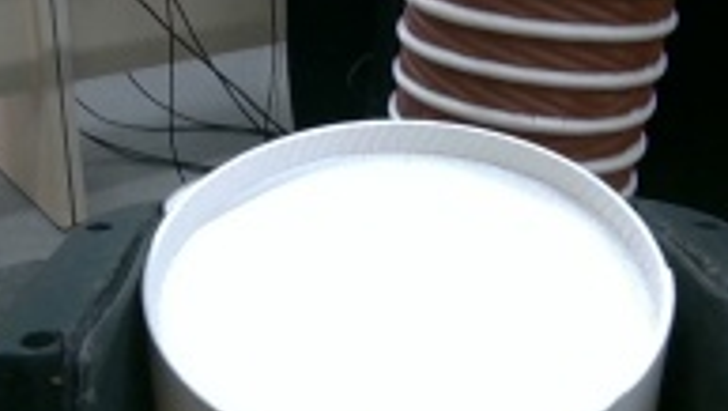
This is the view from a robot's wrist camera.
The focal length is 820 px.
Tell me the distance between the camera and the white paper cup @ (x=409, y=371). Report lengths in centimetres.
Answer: 8.1 cm
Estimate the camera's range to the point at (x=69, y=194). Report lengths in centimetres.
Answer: 168.5 cm
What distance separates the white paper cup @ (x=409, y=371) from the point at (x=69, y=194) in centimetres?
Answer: 172.0 cm
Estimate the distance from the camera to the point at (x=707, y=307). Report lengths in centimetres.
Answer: 8.3 cm
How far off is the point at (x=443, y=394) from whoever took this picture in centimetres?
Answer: 7.8 cm
